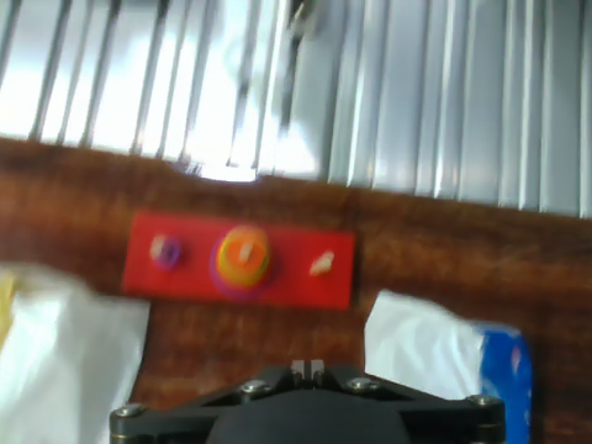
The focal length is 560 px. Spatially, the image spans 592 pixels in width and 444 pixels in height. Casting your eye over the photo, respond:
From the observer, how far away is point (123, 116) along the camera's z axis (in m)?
0.464

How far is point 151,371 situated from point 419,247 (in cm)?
23.7

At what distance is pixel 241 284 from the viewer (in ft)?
1.372

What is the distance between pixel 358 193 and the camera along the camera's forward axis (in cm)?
47.2

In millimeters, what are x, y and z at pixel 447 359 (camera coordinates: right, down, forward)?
(112, 102, 409)

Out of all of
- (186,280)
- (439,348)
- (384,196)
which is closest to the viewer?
(439,348)

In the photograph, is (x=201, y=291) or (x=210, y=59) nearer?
(x=201, y=291)

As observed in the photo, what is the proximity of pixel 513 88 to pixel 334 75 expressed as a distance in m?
0.167

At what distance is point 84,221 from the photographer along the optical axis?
444mm

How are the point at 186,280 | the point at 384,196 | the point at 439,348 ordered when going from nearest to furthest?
1. the point at 439,348
2. the point at 186,280
3. the point at 384,196

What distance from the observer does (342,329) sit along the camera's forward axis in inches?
17.71

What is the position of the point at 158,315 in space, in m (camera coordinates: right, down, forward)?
(-0.106, 0.072, 0.437)

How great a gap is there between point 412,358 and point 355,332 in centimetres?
5.4

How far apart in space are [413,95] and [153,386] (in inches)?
12.85

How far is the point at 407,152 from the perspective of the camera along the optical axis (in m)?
0.485

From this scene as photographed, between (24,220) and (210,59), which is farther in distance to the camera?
(210,59)

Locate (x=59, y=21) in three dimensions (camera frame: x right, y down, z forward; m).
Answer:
(-0.196, -0.167, 0.474)

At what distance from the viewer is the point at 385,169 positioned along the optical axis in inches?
18.88

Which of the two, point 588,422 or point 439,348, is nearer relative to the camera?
point 439,348

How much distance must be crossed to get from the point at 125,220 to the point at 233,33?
186 millimetres

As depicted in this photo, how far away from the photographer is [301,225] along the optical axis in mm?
462

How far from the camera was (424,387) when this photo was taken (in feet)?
1.348

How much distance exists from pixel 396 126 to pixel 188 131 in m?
0.180
